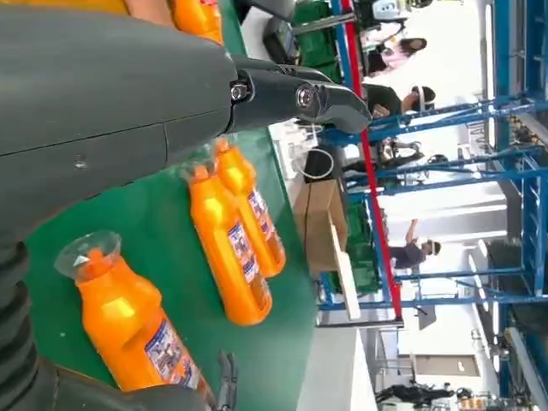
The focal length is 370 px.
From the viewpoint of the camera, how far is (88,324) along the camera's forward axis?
365 millimetres

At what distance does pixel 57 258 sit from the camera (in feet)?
1.224

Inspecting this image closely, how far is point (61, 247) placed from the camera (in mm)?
381

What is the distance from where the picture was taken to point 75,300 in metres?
0.390

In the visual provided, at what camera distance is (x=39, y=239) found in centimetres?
36.0

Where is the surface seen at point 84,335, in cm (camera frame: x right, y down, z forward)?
(-20.5, 14.0, 39.5)

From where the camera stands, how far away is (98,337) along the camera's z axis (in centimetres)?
36.6

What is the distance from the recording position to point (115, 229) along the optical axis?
17.84 inches

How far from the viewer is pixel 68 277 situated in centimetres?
38.6

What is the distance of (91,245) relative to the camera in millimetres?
384
